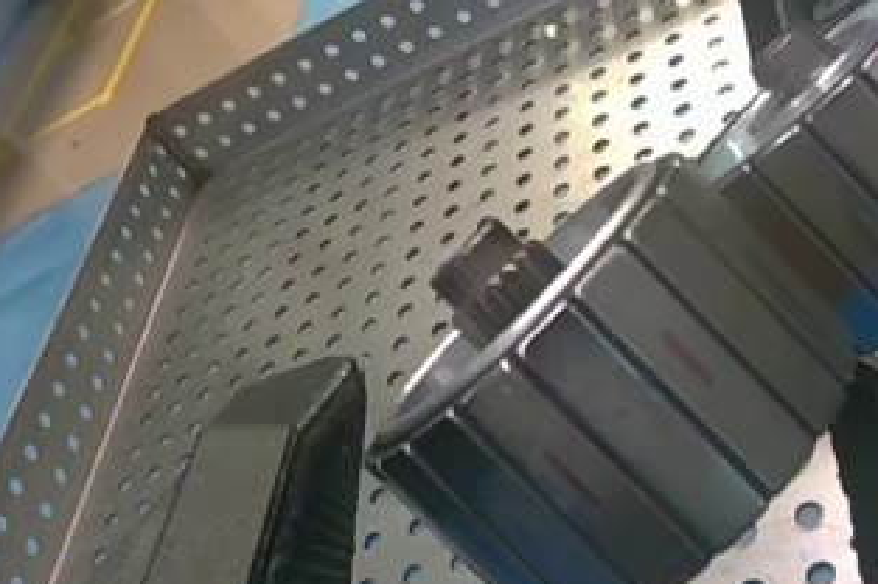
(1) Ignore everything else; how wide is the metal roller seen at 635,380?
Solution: About 3.4 cm across.
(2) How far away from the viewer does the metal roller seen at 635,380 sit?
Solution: Roughly 8.2 cm.
